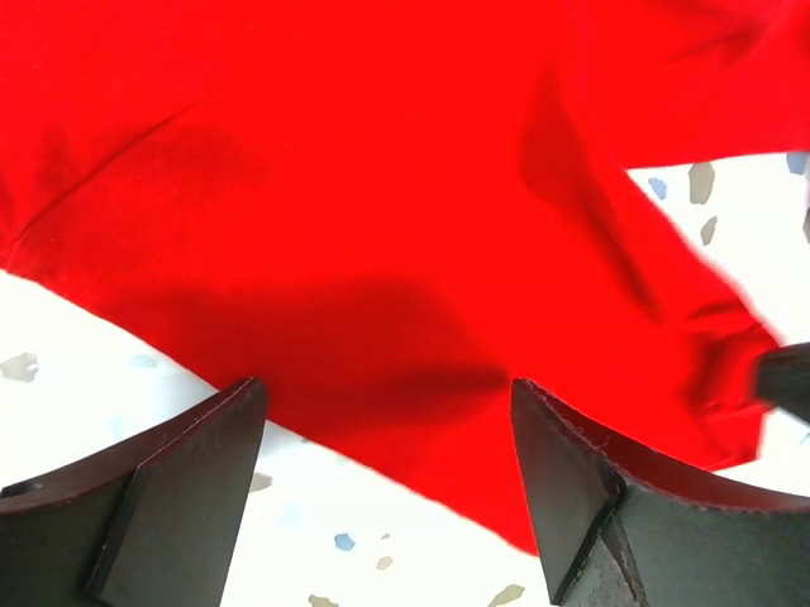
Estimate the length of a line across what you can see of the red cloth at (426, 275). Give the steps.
Physical size ~ 21.0 cm
Endpoints: (20, 275), (714, 275)
Apparent size = 714 - 20 = 694 px
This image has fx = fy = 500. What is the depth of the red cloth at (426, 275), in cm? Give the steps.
Depth = focal length * physical size / apparent size = 500 * 21.0 / 694 = 15.1 cm
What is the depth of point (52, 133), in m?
0.116
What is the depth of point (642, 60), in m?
0.160
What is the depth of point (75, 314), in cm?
13.0
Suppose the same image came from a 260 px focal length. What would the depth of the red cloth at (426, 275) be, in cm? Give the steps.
Depth = focal length * physical size / apparent size = 260 * 21.0 / 694 = 7.9 cm
